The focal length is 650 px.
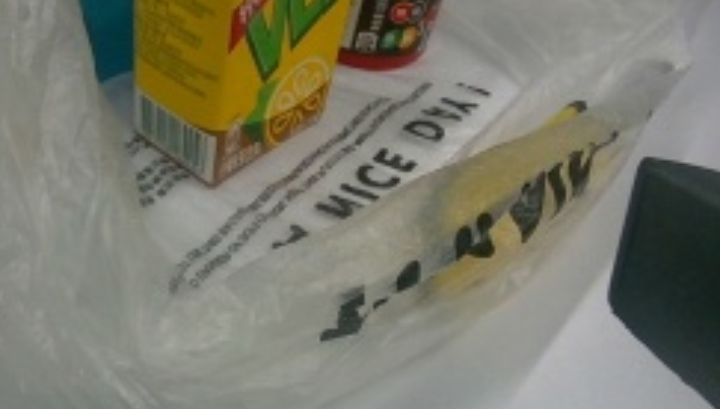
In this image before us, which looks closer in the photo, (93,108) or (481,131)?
(93,108)

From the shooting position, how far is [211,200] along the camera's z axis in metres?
0.212

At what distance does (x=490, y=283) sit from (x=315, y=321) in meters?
0.060

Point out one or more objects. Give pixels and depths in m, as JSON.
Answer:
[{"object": "bag", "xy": [75, 294], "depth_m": 0.126}]

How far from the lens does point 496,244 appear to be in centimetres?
18.2

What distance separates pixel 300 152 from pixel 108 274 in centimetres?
11.1

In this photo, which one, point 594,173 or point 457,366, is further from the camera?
point 594,173

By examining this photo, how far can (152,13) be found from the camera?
188mm

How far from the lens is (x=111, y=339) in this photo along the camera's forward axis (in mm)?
125

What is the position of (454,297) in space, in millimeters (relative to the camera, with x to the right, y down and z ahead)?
(24, 24, 173)

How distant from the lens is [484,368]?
19.2 cm

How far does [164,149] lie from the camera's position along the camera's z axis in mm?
219

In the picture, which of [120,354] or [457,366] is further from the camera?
[457,366]

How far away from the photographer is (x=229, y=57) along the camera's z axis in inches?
7.35

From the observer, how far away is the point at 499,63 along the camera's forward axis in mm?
312

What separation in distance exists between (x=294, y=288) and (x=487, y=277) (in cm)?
5.8

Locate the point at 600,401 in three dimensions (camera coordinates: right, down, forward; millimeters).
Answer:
(67, 56, 194)

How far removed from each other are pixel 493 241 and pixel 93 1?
16.1cm
